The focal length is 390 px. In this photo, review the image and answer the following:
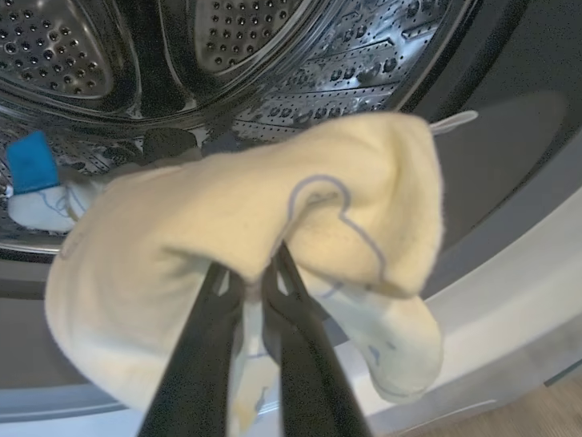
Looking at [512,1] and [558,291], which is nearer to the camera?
[512,1]

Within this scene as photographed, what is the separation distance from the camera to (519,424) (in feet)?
1.589

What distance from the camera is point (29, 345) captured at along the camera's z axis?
16.0 centimetres

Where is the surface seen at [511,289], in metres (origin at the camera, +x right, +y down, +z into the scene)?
(0.108, 0.035, 0.203)

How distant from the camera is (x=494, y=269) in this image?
0.597ft

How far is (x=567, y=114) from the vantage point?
119mm

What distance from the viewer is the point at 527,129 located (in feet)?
0.427

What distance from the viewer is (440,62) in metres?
0.158

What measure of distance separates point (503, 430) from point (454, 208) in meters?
0.451

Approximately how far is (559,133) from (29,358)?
8.33 inches

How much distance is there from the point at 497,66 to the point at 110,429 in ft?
0.800

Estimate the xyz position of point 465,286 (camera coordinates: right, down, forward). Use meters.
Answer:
(0.079, 0.031, 0.188)

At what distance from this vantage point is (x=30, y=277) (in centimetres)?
18.6

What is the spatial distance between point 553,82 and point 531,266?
9.9cm

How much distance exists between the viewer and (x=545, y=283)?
20.1 centimetres

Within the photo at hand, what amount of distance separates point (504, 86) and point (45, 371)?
0.206m

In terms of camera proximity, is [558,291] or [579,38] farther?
[558,291]

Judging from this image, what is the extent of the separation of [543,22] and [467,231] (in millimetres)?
71

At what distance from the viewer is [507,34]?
0.132 metres

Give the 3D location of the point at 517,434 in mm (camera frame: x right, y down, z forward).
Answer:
(258, 248, 476)
